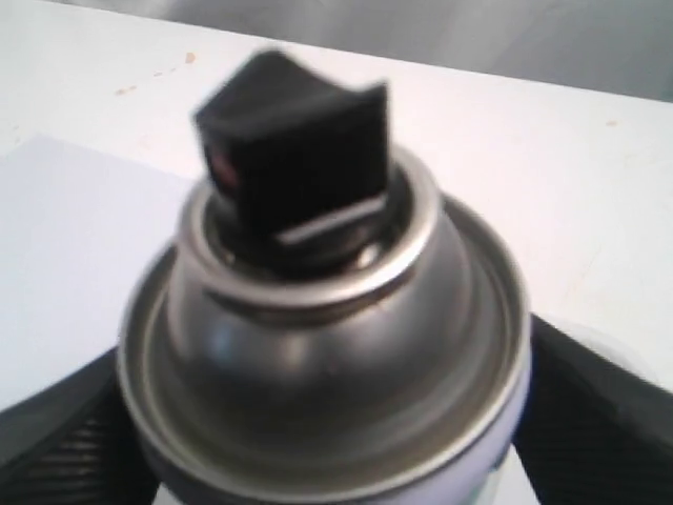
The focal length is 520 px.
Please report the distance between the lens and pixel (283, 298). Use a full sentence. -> Pixel (283, 298) appears at a camera distance of 69 millimetres.
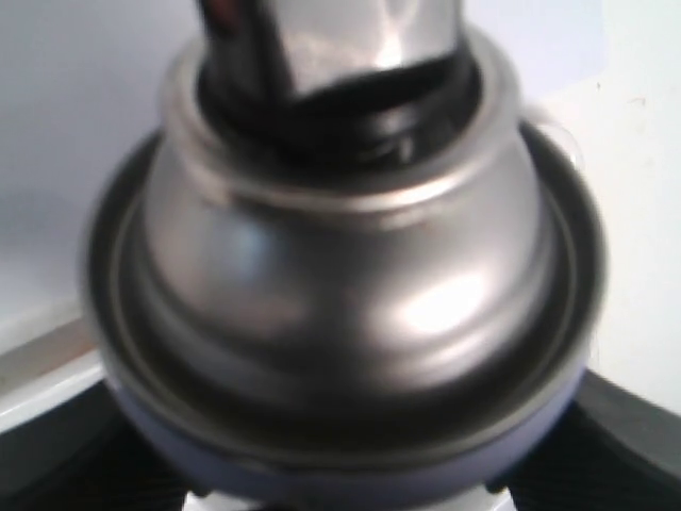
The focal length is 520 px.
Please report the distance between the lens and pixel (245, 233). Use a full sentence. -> Pixel (245, 233) appears at a camera distance of 73 millimetres.
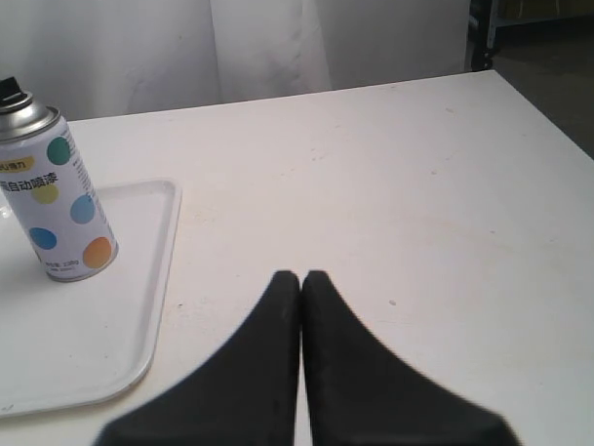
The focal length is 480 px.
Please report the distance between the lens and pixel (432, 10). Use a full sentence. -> Pixel (432, 10) appears at a camera distance of 787 millimetres.
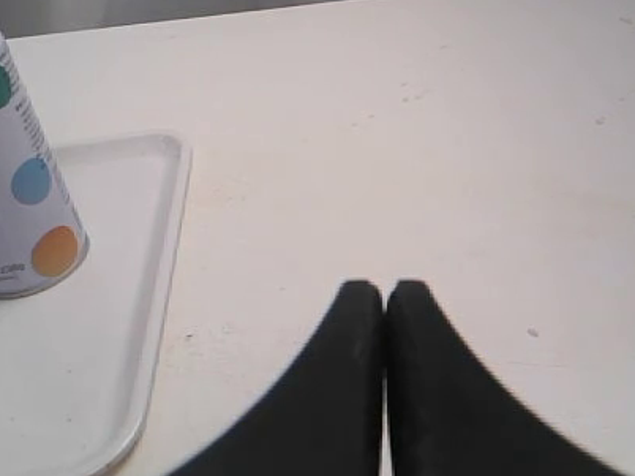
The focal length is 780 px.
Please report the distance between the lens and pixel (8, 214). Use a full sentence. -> Pixel (8, 214) appears at a camera distance of 388 millimetres.
